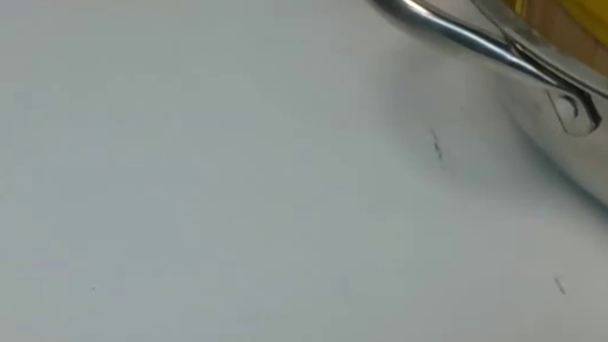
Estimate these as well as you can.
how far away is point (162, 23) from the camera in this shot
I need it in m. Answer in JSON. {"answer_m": 0.426}
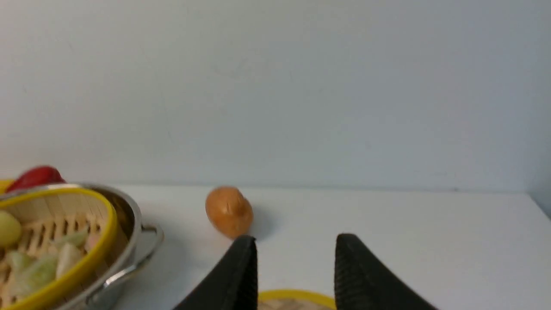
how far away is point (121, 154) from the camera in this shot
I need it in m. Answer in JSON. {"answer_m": 0.707}
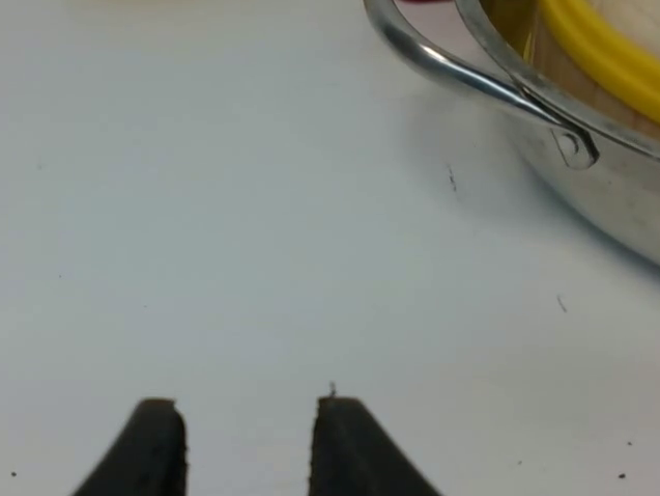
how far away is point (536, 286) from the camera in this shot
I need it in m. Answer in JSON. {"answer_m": 0.320}
